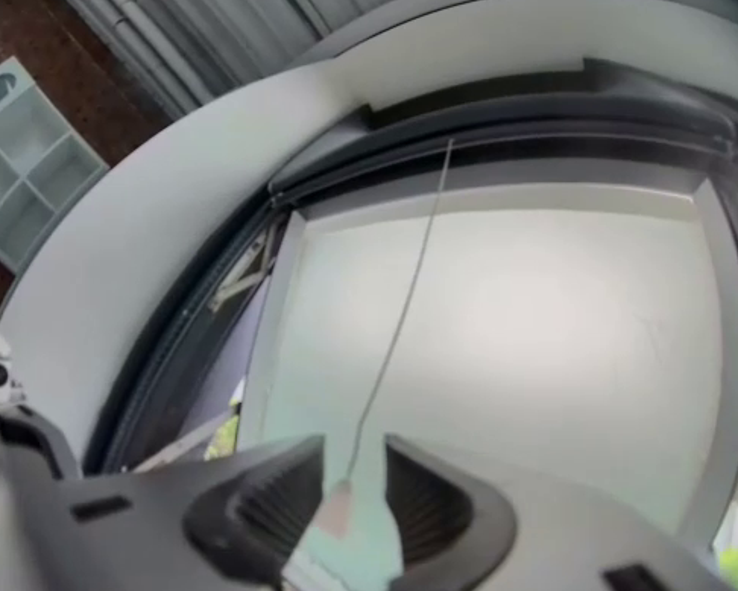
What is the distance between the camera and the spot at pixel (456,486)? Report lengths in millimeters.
The camera is 54 mm from the spot at pixel (456,486).
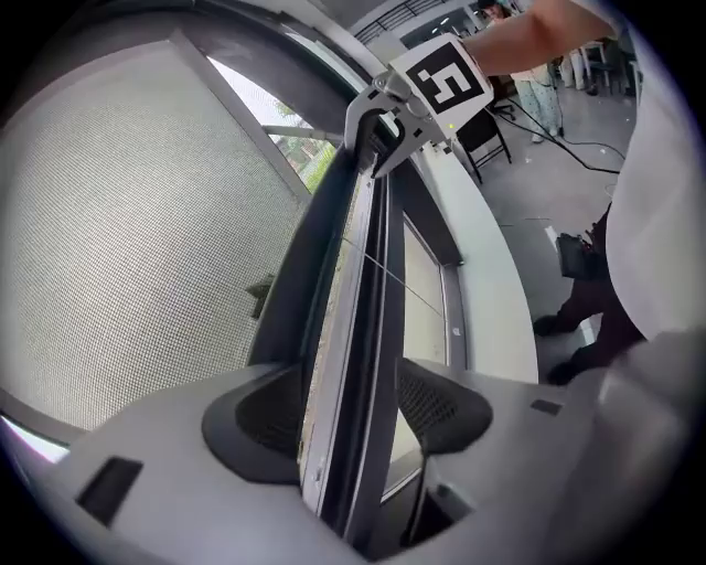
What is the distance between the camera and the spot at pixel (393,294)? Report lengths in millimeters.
The camera is 211 mm from the spot at pixel (393,294).
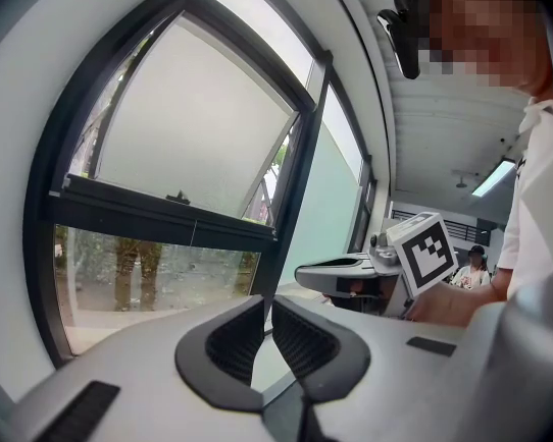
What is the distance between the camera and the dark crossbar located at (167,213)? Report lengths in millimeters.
The camera is 382 mm from the dark crossbar located at (167,213).
